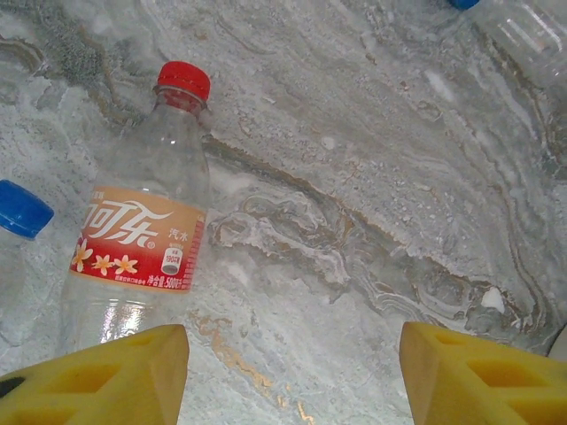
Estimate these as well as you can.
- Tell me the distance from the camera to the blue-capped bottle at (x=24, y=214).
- 17.7 centimeters
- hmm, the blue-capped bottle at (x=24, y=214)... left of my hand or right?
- left
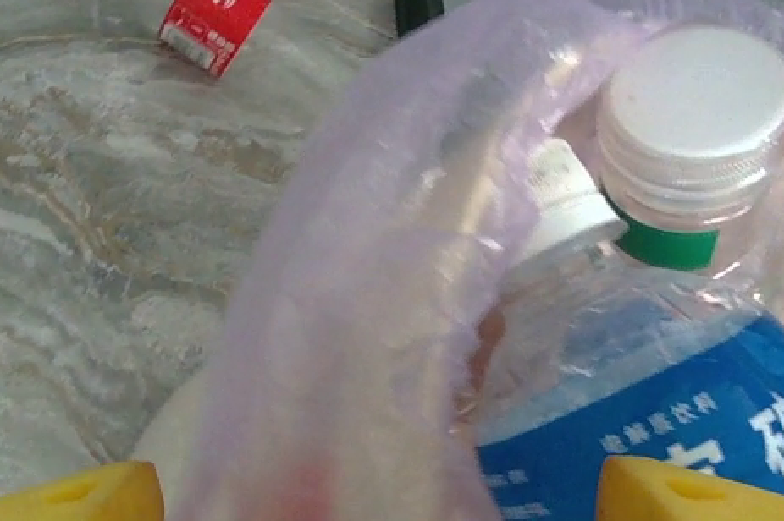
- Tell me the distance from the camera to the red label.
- 39.1 centimeters
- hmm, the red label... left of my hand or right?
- left
